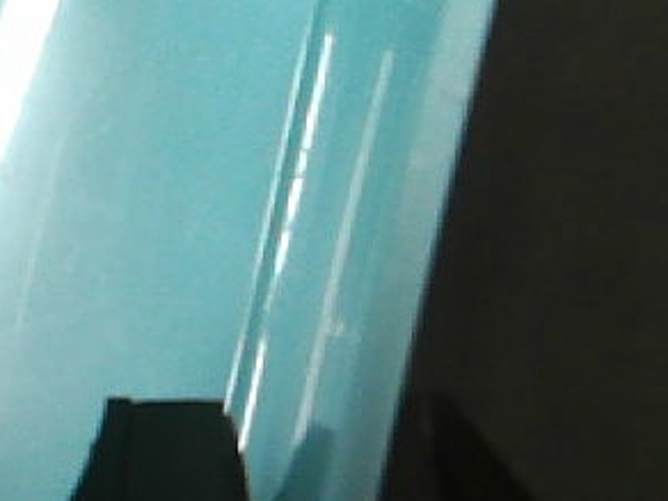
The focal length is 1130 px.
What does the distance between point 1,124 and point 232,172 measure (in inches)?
1.56

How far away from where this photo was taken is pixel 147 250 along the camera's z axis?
7.43 inches

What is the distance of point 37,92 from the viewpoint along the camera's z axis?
0.613 ft

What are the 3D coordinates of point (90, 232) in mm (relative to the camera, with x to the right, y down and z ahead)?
(-41, -3, 188)

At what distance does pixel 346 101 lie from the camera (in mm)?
167

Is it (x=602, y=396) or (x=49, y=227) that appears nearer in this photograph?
(x=49, y=227)

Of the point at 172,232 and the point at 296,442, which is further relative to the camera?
the point at 172,232

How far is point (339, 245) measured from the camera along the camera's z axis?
148mm

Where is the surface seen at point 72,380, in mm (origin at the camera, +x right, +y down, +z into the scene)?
(-43, 22, 186)

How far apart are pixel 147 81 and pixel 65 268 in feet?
0.11

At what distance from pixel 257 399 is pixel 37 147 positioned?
2.19 inches

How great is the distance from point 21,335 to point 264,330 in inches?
1.58

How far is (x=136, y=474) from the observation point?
0.10 m

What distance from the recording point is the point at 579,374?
14.91 inches

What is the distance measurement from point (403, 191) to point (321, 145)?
0.250ft

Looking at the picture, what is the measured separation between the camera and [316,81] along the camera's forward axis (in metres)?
0.19

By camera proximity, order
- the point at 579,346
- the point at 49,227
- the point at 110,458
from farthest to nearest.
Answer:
the point at 579,346
the point at 49,227
the point at 110,458

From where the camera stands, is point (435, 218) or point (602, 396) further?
point (602, 396)

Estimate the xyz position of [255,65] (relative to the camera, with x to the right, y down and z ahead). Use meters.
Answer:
(-0.014, -0.032, 0.194)

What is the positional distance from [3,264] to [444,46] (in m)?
0.11

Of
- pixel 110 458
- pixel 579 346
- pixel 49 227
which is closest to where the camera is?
pixel 110 458

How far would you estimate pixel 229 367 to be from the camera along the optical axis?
0.615 ft

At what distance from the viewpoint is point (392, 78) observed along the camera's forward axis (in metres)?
0.13
